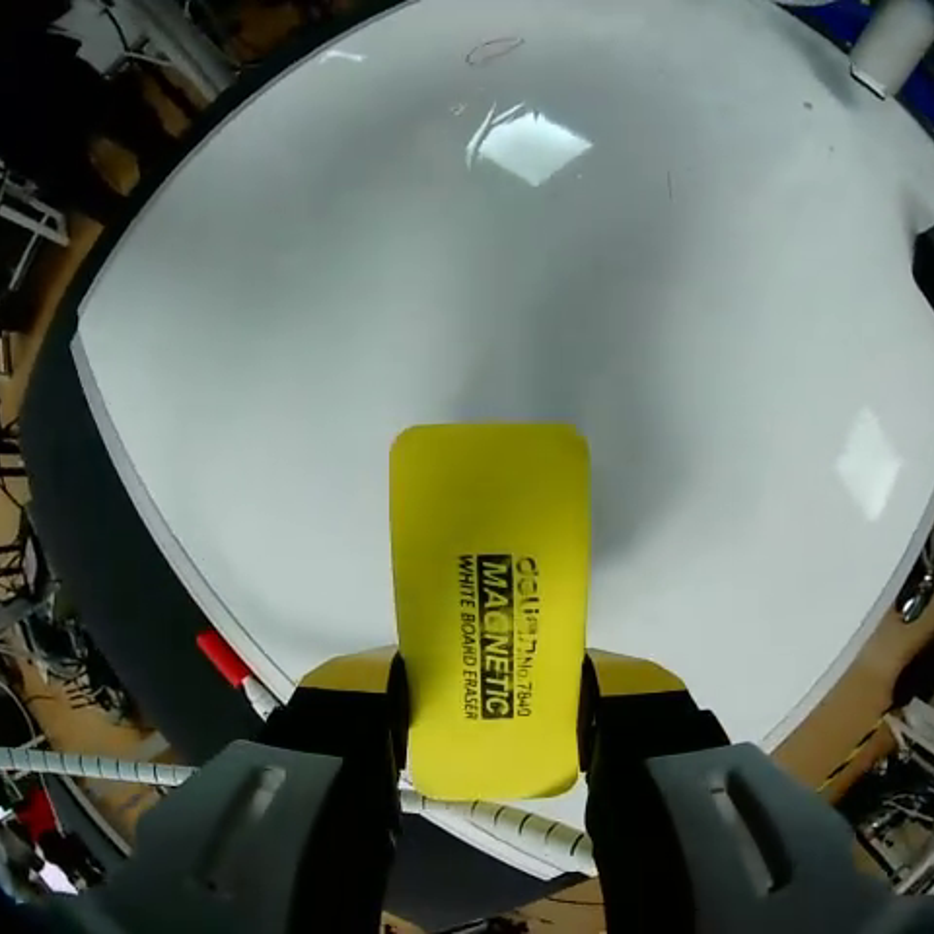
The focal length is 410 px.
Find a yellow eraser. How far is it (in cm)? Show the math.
Location: (489, 497)
Endpoints: (397, 611), (584, 611)
Size in the image = 584 - 397 = 187 px
Actual size ≈ 4.3 cm
Distance from the camera = focal length * actual size / size in the image = 410 * 4.3 / 187 = 9.4 cm
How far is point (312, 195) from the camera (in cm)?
17.4
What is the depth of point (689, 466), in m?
0.163
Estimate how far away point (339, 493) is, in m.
0.174
